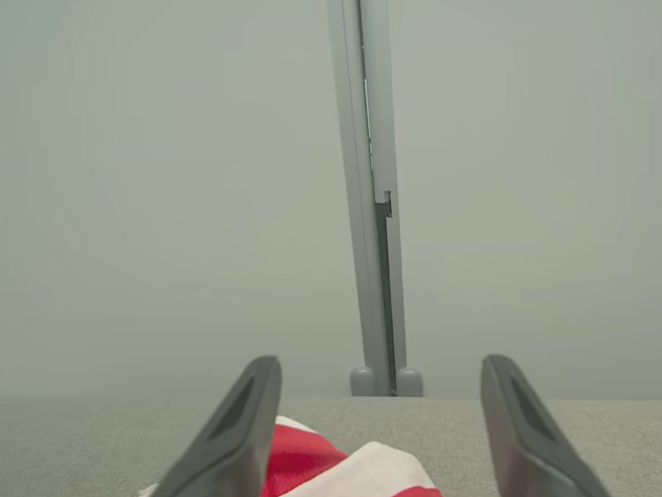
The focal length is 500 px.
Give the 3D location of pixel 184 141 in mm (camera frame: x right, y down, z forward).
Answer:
(-200, -143, 728)

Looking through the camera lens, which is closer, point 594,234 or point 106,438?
point 106,438

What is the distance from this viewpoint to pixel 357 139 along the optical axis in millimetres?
674

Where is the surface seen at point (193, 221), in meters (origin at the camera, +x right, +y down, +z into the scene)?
(-0.199, -0.037, 0.753)

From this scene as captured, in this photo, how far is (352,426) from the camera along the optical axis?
0.36 m

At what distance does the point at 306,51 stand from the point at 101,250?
43.1 cm

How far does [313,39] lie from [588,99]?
1.111 ft

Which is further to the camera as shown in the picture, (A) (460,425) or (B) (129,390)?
(B) (129,390)

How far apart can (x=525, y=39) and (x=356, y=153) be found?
9.43 inches

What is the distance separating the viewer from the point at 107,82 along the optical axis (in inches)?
28.86

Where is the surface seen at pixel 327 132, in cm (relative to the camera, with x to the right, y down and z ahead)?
(-0.4, -14.8, 67.9)

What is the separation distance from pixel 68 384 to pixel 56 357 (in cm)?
5.3

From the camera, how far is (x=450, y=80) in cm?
62.9

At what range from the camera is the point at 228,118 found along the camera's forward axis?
0.71 metres

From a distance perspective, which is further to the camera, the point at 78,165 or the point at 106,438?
the point at 78,165

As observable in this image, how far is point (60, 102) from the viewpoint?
2.477ft

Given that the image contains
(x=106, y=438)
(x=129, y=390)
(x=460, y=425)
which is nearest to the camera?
(x=460, y=425)

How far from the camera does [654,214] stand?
59.5 centimetres

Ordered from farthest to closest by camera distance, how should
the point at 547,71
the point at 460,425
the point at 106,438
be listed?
1. the point at 547,71
2. the point at 106,438
3. the point at 460,425

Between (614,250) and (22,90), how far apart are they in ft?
2.75

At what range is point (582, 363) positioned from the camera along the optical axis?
65.8cm

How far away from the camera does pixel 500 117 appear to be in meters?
0.62

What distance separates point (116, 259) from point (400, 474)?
678 millimetres
